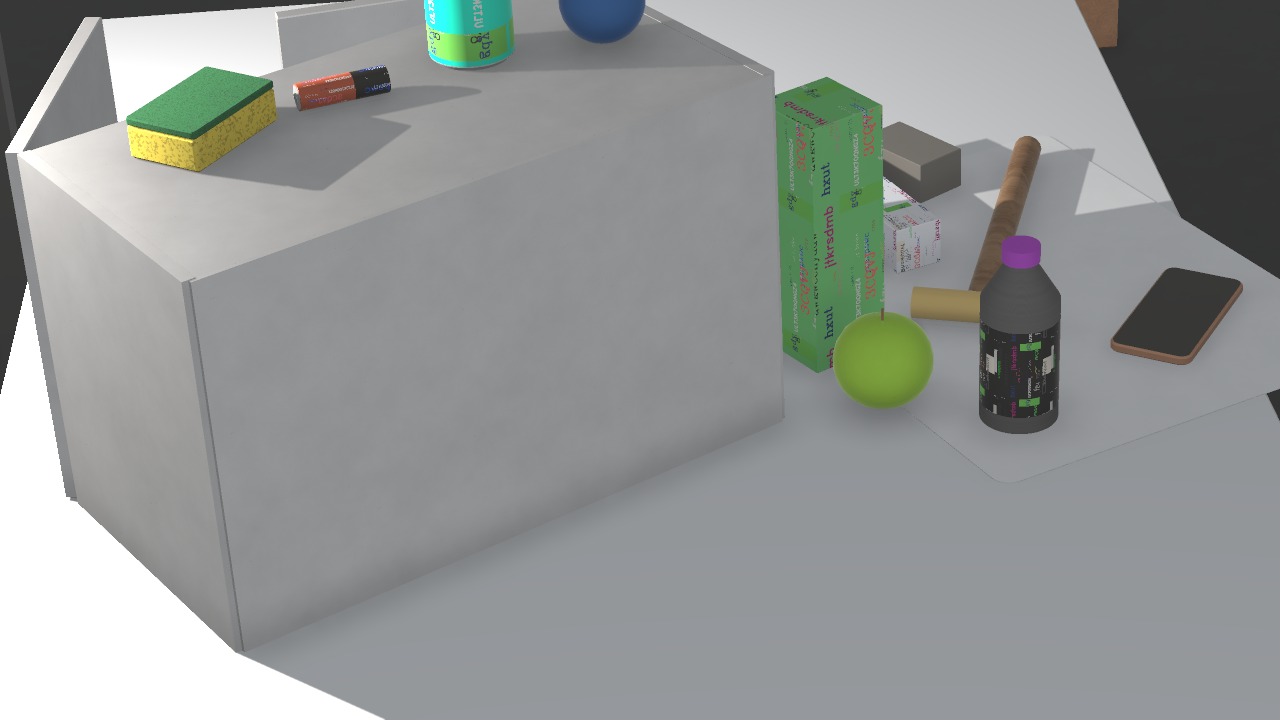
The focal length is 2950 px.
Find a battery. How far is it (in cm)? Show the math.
Location: (341, 88)
Edge pixels: (294, 98), (389, 78)
Size in the image = √((389 - 294)² + (98 - 78)²) = 97 px
Actual size ≈ 7.3 cm
Depth = focal length × actual size / size in the image = 2950 × 7.3 / 97 = 222.0 cm
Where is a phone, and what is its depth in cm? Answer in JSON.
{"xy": [1176, 316], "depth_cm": 244.9}
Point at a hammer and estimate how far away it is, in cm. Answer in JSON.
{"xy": [991, 246], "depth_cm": 253.4}
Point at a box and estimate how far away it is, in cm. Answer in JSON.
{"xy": [919, 162], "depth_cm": 265.1}
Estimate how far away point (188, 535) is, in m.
2.12
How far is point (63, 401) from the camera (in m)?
2.25
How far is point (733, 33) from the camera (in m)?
3.01
